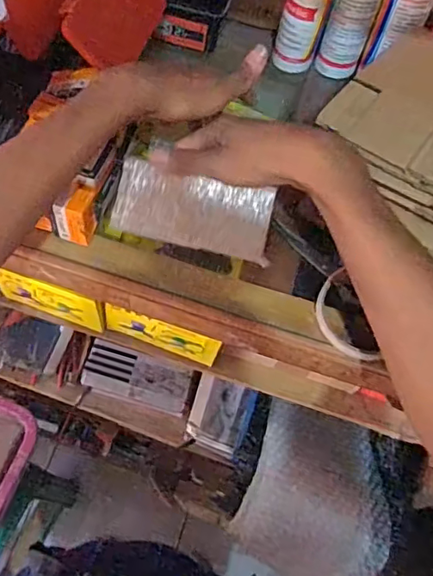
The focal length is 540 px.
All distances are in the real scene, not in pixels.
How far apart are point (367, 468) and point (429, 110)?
0.54 m

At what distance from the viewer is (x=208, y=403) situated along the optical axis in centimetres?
88.1

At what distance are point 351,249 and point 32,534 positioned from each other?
3.980 feet

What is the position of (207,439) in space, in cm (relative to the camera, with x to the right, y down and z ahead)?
(-1.9, 23.0, 86.2)

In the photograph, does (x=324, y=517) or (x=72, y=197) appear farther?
(x=324, y=517)

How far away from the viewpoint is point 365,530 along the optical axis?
76.0 centimetres

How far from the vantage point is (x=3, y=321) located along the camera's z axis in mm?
952

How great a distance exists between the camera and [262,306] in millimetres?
492

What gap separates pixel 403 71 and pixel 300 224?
0.548 feet

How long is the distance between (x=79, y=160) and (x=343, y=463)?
61.5 centimetres

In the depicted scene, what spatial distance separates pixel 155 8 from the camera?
0.53 meters

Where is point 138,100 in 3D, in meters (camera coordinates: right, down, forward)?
(-0.059, -0.142, 0.385)

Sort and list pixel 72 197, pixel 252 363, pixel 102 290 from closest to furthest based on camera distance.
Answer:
1. pixel 72 197
2. pixel 102 290
3. pixel 252 363

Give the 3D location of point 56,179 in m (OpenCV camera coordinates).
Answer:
(-0.116, -0.079, 0.370)

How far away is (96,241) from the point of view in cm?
50.4

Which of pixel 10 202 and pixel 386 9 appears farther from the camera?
pixel 386 9

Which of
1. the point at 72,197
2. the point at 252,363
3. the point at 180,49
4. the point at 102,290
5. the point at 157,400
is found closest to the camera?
the point at 72,197

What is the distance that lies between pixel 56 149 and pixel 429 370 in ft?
0.97

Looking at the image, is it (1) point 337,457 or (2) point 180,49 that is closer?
(2) point 180,49

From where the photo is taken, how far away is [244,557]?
0.78 meters

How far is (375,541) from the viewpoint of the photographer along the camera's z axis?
75.5 cm

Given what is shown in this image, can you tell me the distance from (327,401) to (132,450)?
0.76 metres

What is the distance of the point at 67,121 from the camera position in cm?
36.3
